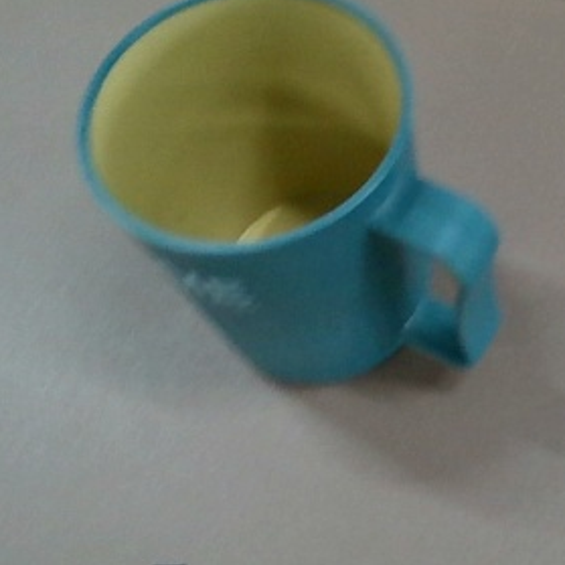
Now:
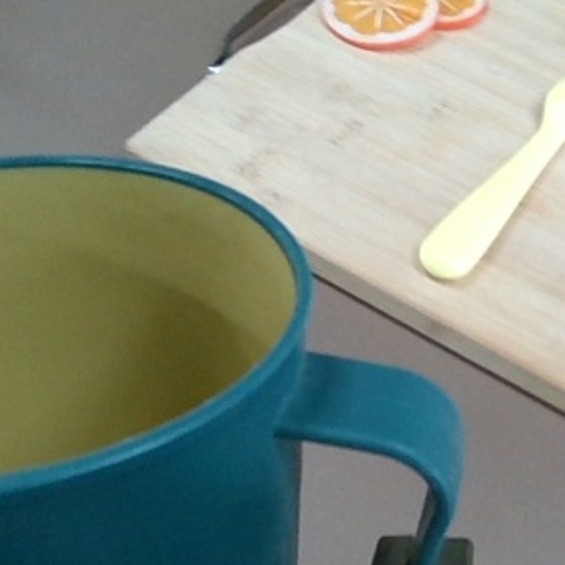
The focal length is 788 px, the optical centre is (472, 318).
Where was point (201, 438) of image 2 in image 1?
on the gripper
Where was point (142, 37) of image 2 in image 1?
out of view
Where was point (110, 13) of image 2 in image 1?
out of view
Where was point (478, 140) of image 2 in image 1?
out of view
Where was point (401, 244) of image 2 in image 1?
out of view
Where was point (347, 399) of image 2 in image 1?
moved
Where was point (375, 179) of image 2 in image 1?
out of view
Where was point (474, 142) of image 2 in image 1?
out of view
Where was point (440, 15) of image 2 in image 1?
out of view
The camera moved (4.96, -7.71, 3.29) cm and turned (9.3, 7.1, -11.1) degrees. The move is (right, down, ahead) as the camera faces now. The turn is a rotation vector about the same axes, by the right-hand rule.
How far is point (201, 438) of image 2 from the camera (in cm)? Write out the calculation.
Match in image 1: it moves with the camera, so can't triangulate
Depth ≈ 9.6 cm
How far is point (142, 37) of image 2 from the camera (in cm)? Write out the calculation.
Match in image 1: out of view, so can't triangulate
Depth ≈ 38.7 cm
